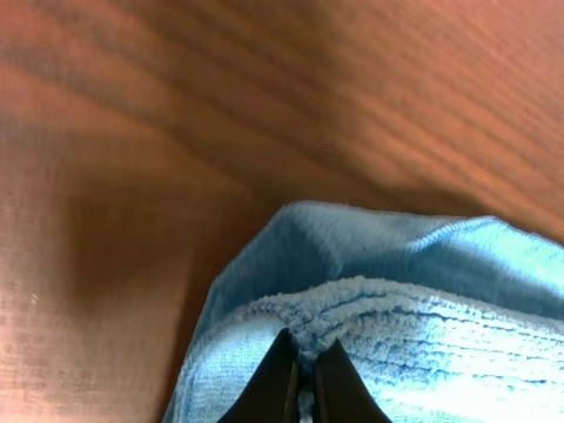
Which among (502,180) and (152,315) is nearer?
(152,315)

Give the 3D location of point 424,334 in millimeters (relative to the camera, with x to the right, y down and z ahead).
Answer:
(53, 45, 138)

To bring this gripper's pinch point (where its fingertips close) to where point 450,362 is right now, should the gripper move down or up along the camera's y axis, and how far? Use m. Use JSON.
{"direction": "down", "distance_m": 0.026}

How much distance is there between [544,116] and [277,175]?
0.19 metres

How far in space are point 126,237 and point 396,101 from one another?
0.12 meters

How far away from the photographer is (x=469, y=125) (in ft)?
0.63

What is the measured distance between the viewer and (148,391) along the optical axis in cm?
12.7

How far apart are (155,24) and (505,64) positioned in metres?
0.18

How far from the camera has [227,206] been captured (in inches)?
5.30

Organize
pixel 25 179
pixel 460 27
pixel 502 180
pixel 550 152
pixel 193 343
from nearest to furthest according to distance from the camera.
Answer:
pixel 25 179
pixel 193 343
pixel 460 27
pixel 502 180
pixel 550 152

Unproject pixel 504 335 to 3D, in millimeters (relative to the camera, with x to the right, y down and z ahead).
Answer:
(98, 55, 162)

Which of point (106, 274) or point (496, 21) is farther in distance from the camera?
point (496, 21)

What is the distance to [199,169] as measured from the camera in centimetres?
12.9

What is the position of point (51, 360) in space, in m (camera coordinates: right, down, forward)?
(-0.067, 0.043, 0.113)

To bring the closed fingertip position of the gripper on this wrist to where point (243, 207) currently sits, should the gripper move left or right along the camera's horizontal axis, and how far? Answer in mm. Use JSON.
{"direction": "left", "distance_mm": 18}

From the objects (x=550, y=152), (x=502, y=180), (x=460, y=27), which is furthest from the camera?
(x=550, y=152)

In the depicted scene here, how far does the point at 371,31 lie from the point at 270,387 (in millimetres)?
147

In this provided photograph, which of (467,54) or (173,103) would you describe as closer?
(173,103)

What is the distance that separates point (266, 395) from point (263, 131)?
0.318ft

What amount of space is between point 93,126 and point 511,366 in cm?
19.1

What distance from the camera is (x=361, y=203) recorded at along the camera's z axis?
162mm

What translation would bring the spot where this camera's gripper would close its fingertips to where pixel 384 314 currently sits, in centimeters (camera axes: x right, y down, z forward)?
(3.0, 0.1, 3.2)

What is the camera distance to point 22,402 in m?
0.11

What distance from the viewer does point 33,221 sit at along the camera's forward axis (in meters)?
0.11

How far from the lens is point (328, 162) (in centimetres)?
15.3

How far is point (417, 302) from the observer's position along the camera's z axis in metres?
0.14

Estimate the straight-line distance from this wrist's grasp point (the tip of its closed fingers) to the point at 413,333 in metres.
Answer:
0.06
